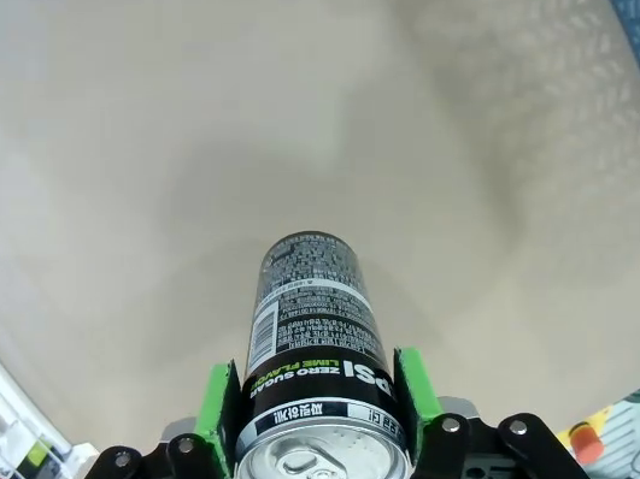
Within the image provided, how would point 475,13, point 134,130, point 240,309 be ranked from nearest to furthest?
point 475,13, point 134,130, point 240,309

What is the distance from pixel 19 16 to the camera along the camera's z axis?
23.3 cm

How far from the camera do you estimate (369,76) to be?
0.241 metres

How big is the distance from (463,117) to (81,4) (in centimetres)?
25.7

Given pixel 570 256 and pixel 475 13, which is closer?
pixel 475 13

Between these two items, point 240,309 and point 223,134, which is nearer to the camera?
point 223,134

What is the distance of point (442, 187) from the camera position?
262 mm

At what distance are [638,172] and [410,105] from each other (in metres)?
0.171

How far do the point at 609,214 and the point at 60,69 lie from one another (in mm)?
391

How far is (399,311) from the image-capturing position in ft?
0.967

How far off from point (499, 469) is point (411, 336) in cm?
20.3

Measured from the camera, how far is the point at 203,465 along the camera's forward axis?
0.098 meters

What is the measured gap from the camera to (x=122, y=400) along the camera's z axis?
0.348 m

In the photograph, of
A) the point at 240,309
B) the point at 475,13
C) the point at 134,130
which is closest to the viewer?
the point at 475,13

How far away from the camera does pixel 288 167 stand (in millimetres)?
264

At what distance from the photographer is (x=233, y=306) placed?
0.993 feet

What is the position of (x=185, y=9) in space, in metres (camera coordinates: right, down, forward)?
(-0.080, -0.140, 0.232)

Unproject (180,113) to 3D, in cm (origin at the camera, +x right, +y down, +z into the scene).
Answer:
(-8.6, -7.9, 25.6)

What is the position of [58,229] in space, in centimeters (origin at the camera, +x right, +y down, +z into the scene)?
(-19.8, -0.8, 29.1)

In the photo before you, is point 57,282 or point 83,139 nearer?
point 83,139

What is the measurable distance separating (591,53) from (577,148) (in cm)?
6.3

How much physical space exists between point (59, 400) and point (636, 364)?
0.541 metres

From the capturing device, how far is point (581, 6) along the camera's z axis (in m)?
0.211
